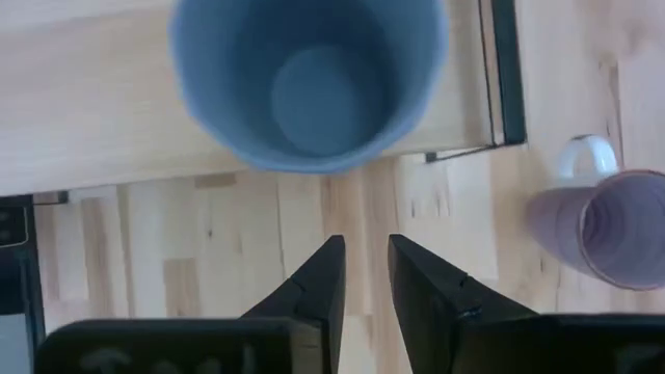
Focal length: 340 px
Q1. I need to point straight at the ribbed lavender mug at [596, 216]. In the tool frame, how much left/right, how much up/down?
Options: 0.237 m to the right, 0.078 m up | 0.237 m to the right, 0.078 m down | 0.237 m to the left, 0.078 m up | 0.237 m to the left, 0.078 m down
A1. 0.237 m to the right, 0.078 m down

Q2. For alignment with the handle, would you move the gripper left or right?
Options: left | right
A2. right

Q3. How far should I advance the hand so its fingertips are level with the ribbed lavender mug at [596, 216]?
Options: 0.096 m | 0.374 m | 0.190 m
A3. 0.190 m

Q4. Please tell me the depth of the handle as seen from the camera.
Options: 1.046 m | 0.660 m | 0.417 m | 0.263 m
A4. 0.263 m

